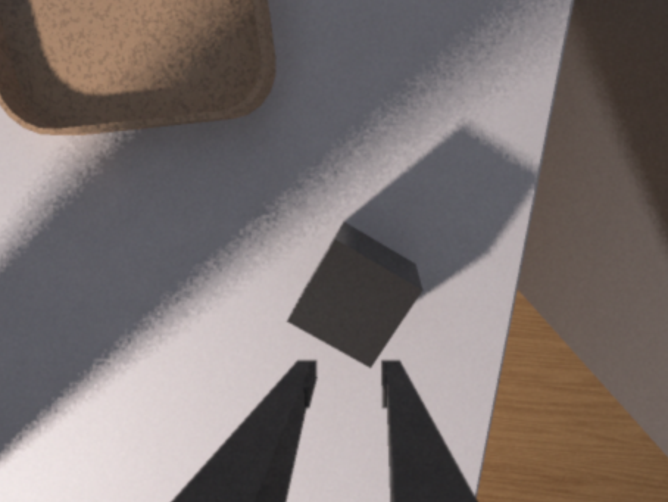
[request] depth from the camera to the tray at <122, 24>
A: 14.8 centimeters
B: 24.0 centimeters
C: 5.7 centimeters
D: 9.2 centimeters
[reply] B
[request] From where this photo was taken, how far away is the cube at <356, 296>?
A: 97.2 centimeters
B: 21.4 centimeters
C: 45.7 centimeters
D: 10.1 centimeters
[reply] B
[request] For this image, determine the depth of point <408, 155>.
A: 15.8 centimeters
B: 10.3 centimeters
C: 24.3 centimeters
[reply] C
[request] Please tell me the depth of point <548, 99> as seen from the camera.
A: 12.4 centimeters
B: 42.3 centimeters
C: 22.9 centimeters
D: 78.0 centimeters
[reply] C
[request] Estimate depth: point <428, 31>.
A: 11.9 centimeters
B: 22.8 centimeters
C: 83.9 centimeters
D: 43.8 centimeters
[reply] B
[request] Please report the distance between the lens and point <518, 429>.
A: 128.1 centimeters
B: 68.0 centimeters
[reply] A
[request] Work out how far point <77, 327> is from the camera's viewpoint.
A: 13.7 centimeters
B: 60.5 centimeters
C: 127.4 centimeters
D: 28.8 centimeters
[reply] D
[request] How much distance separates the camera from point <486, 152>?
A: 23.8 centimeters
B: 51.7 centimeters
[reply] A
